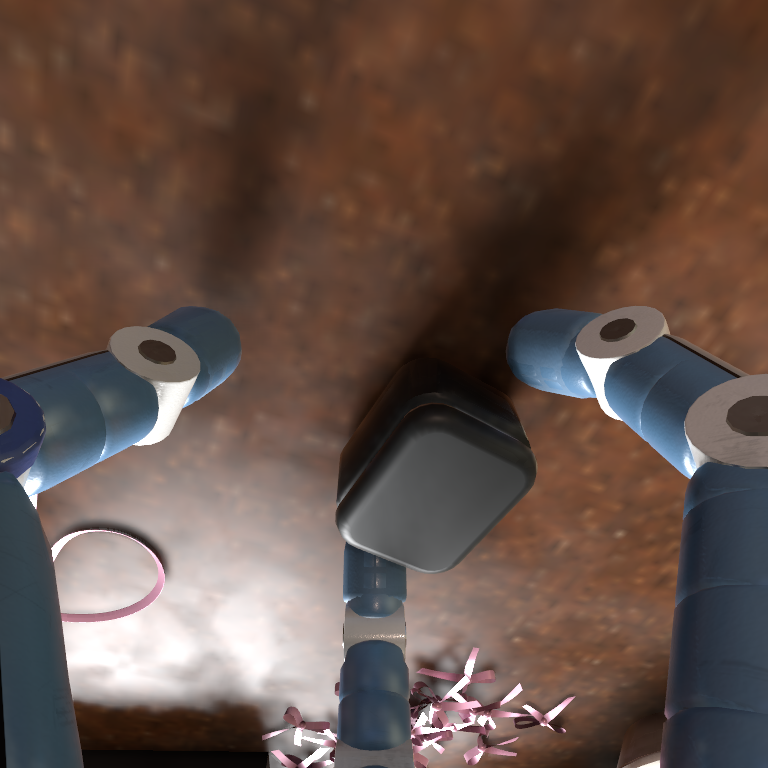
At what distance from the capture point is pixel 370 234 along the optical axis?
12.2cm

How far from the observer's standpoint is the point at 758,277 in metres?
0.129

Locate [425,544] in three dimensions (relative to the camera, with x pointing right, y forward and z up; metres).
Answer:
(0.010, 0.131, -0.039)

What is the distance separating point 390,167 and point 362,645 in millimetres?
116

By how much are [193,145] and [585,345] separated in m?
0.090

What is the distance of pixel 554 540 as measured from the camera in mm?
175

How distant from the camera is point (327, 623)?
0.641ft

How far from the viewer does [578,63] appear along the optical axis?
0.105 meters

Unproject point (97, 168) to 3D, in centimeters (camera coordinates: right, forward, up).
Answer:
(-6.1, 11.4, 4.6)

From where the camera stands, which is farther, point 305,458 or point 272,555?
point 272,555

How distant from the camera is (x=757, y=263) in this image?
127 millimetres

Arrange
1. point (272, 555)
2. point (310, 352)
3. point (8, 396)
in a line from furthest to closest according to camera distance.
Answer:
point (272, 555) > point (310, 352) > point (8, 396)

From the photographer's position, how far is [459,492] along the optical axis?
0.122 meters

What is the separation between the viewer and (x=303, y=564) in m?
0.179

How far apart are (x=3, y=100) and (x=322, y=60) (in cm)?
6.5

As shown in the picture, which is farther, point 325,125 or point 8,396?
point 325,125

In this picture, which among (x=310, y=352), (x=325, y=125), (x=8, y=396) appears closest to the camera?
(x=8, y=396)

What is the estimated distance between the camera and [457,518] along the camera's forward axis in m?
0.126

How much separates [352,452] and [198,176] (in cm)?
7.4

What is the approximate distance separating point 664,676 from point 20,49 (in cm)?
28.4

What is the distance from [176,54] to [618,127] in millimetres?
90

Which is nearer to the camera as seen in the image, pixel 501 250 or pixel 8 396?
pixel 8 396

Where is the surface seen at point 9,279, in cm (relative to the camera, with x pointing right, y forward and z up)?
(-8.8, 12.6, 2.5)
